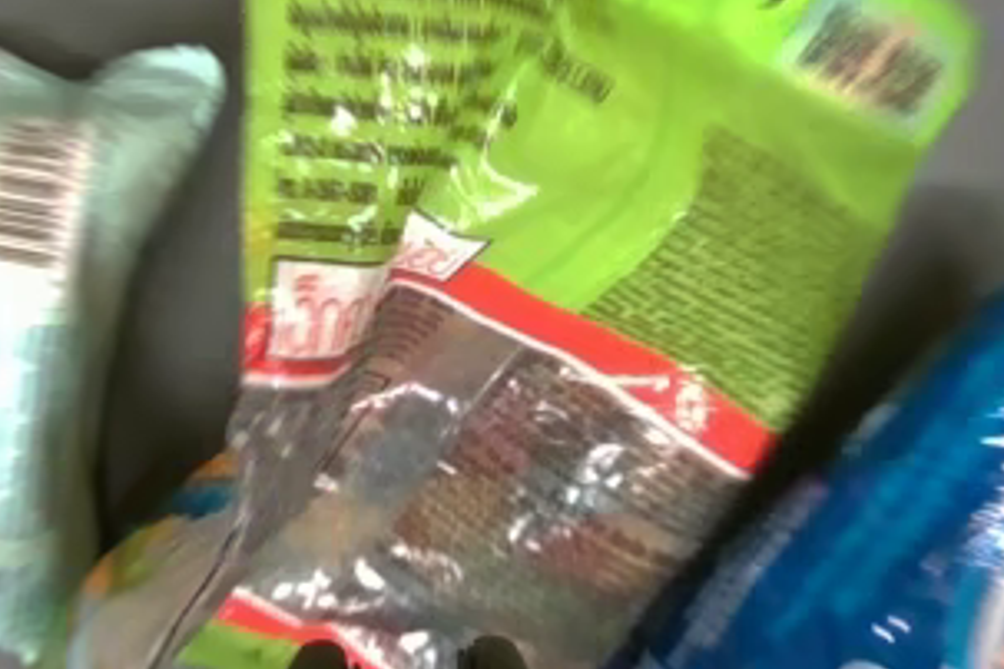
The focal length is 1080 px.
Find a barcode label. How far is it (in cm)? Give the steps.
Location: (41, 154)
Edges: (24, 267), (44, 123)
Size in pixels = sqrt((44 - 24)^2 + (267 - 123)^2) = 145 px
Physical size: about 2.5 cm
Distance = focal length * physical size / size in pixels = 1080 * 2.5 / 145 = 18.6 cm
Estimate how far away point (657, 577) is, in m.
0.197
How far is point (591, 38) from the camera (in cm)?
17.5
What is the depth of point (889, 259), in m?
0.201
